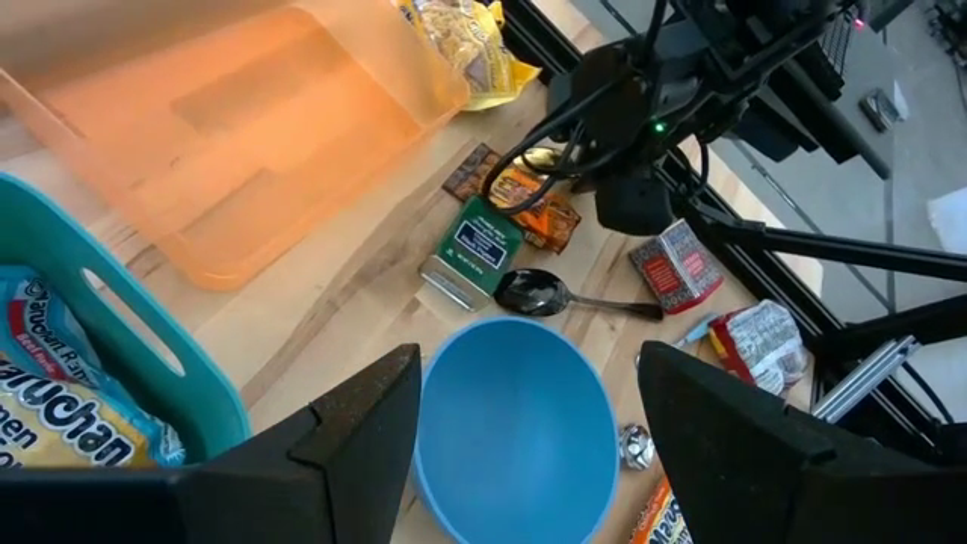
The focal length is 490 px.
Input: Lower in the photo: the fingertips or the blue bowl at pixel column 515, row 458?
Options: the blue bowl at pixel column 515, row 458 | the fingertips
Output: the blue bowl at pixel column 515, row 458
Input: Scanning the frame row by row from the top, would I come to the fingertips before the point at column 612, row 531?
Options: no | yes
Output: yes
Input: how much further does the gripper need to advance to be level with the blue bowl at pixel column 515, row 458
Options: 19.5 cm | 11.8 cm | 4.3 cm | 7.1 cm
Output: 19.5 cm
